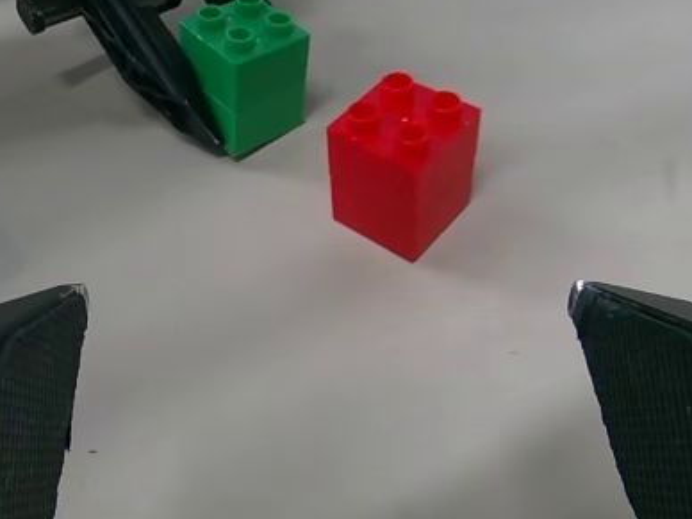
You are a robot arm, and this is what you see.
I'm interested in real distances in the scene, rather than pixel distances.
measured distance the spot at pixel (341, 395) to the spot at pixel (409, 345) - 22 mm
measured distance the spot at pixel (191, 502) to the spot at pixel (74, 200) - 111 mm
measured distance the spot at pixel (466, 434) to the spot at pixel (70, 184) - 148 mm
